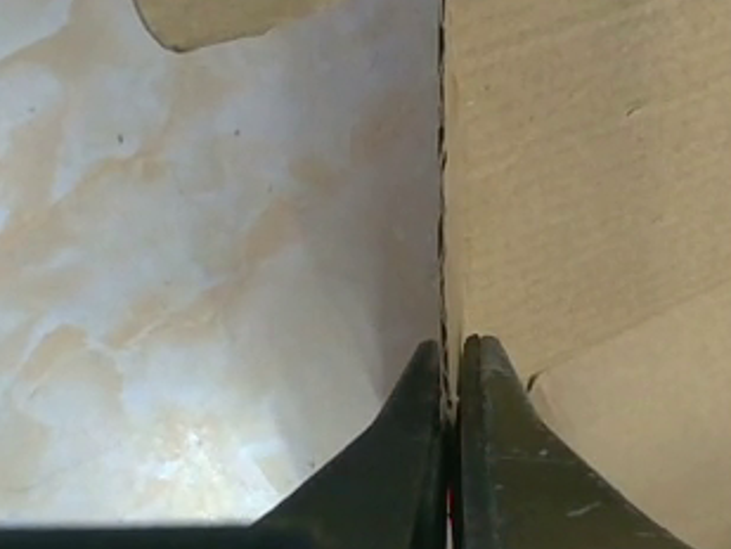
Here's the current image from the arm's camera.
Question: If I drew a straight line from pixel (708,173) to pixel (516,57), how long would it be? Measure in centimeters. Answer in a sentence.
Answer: I'd say 4.8 cm.

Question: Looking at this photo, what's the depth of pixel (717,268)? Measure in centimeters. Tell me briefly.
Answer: About 17.7 cm.

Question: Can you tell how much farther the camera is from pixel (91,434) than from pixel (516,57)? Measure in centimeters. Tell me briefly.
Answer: Roughly 8.9 cm farther from the camera.

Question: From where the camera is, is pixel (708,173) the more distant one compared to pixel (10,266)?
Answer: nope

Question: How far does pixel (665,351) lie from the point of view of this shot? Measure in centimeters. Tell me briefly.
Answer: Depth: 24.2 cm.

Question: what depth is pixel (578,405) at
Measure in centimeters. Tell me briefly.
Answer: Maybe 23.8 cm.

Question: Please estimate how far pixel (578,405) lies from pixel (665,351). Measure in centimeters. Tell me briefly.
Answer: Best guess: 2.6 cm.

